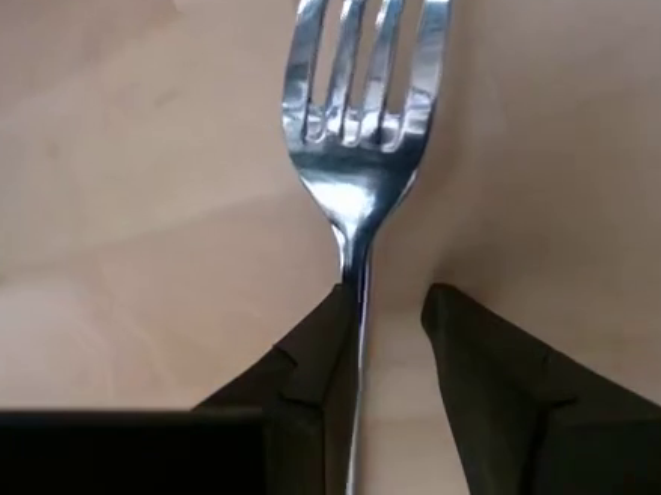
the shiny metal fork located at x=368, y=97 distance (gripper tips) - 4.7 cm
